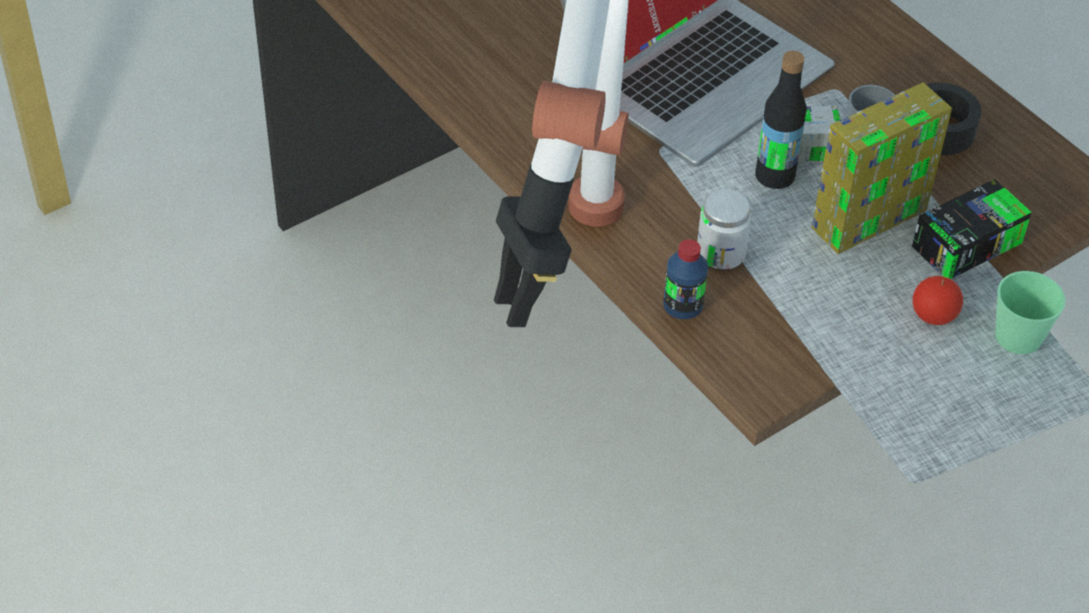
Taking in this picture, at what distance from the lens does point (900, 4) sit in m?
4.317

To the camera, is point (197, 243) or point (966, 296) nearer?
point (966, 296)

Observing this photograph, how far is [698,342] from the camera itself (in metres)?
2.690

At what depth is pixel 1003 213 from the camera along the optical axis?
2.775m

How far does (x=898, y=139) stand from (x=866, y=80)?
1.271 ft

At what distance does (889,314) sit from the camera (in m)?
2.732

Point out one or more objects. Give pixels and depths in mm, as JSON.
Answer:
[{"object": "laptop", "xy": [704, 71], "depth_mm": 3039}, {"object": "box", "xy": [880, 167], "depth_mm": 2710}]

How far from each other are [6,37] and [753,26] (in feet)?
4.426

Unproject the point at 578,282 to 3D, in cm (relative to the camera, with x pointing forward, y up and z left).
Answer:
(374.7, 4.7, -6.6)

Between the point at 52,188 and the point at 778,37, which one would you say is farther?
the point at 52,188

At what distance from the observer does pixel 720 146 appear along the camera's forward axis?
2931mm

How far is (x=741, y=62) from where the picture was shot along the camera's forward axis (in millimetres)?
3055

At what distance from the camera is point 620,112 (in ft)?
8.928

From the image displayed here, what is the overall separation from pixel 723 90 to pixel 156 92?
4.991 ft

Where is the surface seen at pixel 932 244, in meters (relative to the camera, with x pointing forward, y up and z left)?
(2.772, 0.088, -0.550)

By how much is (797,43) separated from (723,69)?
13.8 cm

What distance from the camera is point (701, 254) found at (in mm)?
2671

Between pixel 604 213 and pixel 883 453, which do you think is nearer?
pixel 604 213
